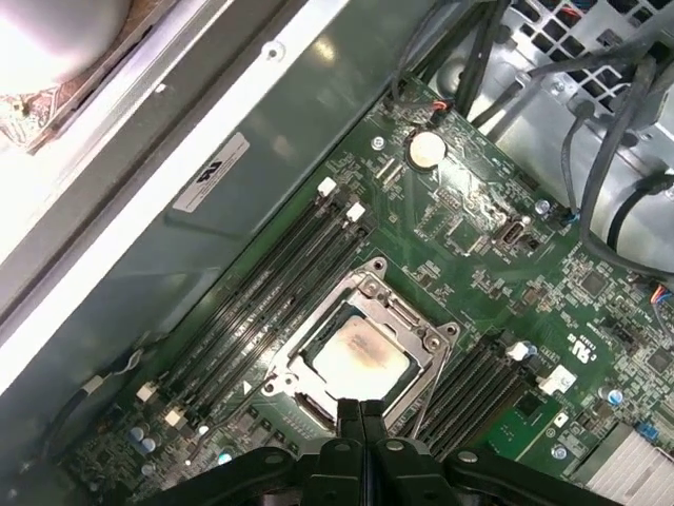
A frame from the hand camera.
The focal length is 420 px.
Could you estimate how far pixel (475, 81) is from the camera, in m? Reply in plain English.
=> The depth of pixel (475, 81) is 0.246 m.
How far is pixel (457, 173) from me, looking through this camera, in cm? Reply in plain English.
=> Looking through the camera, pixel (457, 173) is about 23.9 cm away.
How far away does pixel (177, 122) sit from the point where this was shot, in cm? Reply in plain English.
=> Along the camera's viewing axis, pixel (177, 122) is 9.1 cm out.
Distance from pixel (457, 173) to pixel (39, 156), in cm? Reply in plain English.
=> The actual distance between pixel (39, 156) and pixel (457, 173) is close to 26.1 cm.
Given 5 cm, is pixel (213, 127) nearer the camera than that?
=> nope
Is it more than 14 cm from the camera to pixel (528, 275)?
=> yep
